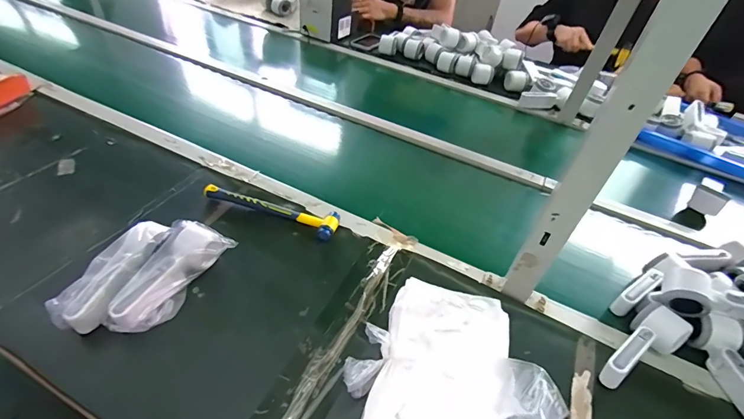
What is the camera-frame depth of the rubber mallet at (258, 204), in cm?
68.2
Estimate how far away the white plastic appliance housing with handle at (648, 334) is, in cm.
53.6
